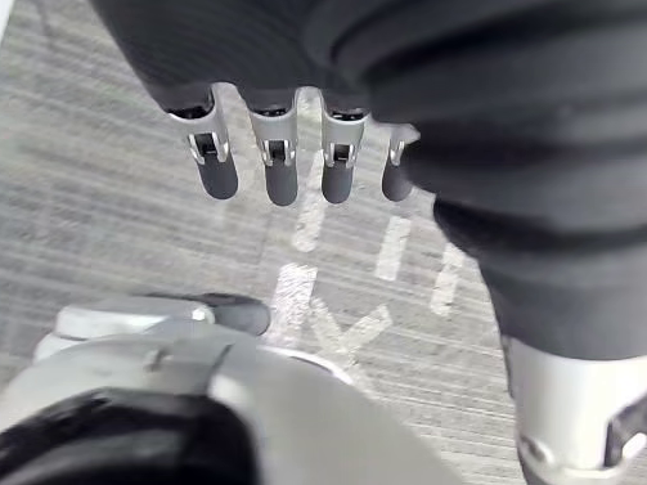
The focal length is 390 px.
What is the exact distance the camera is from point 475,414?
72.4 cm

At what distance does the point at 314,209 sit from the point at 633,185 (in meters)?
0.605

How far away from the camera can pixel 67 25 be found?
0.568 m

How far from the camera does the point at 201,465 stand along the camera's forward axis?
0.112 metres

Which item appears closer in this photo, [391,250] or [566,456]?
[566,456]

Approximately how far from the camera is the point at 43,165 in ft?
1.876

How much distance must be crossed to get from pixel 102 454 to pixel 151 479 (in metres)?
0.017

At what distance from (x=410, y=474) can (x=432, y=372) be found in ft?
2.124

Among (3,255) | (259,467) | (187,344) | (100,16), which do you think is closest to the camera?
(100,16)

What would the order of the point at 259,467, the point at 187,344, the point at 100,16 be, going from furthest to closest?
the point at 187,344 > the point at 259,467 > the point at 100,16

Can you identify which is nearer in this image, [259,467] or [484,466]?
[259,467]

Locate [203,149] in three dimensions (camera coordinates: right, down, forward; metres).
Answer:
(-0.042, -0.033, 0.139)

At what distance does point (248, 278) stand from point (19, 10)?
0.489 meters

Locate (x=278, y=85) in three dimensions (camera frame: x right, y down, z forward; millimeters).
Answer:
(-8, -29, 71)

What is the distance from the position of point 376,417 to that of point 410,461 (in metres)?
0.020

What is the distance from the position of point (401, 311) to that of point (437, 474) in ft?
1.923

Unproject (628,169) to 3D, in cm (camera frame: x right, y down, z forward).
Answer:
(3.2, -0.8, 3.9)

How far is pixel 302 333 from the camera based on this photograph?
65.1cm

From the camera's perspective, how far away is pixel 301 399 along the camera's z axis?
12.5 centimetres

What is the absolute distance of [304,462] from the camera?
0.334 feet

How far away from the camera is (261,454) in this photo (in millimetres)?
107

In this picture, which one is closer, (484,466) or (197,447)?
(197,447)

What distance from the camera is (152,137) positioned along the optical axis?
0.593 m
